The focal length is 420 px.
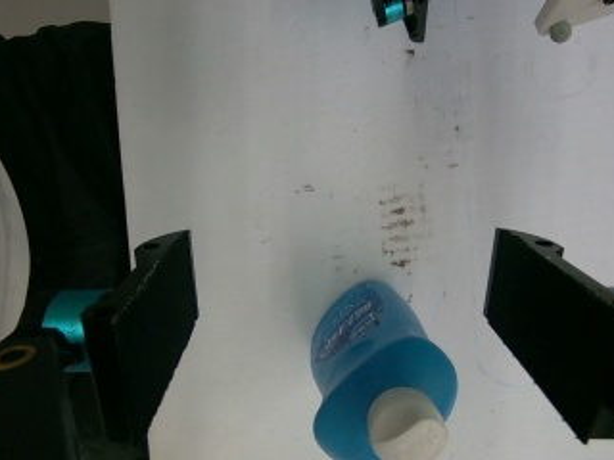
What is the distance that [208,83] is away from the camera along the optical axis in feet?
1.19

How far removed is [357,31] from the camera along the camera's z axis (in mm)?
357

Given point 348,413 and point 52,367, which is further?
point 348,413

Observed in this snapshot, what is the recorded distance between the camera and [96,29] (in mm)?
389

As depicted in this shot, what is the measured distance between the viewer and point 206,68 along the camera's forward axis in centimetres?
36.1

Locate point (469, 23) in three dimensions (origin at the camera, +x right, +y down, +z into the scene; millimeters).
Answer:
(138, -176, 356)

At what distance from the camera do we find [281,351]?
0.37 m

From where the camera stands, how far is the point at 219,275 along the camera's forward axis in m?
0.37

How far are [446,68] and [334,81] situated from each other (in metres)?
0.10

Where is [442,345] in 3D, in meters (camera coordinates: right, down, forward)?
(0.119, 0.102, 0.370)

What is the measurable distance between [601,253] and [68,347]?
0.42 m

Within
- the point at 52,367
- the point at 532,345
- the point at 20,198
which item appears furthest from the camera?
the point at 20,198

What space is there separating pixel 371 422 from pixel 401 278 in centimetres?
19.9

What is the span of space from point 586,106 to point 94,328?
418 millimetres

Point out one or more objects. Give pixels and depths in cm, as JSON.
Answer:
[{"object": "blue bottle", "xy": [382, 368], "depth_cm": 20.7}]

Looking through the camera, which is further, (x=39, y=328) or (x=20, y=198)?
(x=20, y=198)

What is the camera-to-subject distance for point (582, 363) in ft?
0.25

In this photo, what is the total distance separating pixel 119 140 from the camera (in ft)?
1.21
